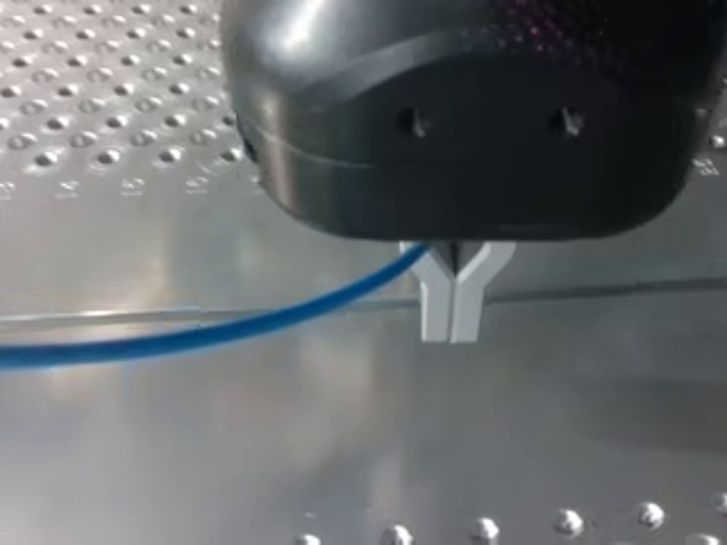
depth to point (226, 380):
7 inches
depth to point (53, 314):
8 inches
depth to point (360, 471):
6 inches
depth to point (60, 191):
9 inches
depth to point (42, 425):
7 inches
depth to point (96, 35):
11 inches
